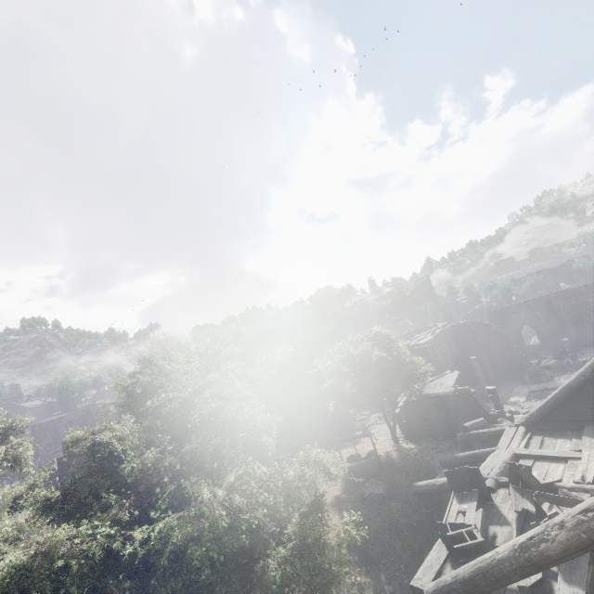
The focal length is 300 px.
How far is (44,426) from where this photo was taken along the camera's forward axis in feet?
125

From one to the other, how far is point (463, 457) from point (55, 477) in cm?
1989

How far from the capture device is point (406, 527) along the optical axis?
11.4 metres

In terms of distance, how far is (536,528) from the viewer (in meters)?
4.62

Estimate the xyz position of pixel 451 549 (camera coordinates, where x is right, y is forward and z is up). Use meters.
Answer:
(3.63, 6.98, -5.94)

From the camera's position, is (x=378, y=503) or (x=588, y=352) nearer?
(x=378, y=503)

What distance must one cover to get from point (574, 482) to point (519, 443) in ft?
9.81

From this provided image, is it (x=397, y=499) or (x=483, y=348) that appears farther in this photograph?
(x=483, y=348)

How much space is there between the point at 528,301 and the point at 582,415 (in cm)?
3365

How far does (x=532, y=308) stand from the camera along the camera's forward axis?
38125 millimetres

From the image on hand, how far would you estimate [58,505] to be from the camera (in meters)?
5.90

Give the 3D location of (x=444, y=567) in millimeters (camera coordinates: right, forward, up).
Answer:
(3312, 6688, -6092)

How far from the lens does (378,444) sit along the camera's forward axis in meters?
19.3

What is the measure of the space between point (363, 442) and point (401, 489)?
8286 millimetres

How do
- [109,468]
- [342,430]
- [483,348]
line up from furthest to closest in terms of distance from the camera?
[483,348] > [342,430] > [109,468]

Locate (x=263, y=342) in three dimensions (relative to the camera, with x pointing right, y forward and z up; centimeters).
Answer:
(-260, 2281, -346)

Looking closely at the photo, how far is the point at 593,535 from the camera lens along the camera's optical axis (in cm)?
396

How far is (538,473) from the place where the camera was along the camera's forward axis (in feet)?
29.8

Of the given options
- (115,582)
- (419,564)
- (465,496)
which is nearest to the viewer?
(115,582)

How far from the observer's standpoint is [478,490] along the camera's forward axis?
852 cm

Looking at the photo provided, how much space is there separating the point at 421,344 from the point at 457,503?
2172 centimetres

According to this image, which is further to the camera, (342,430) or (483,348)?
(483,348)

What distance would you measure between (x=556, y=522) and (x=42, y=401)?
105160mm
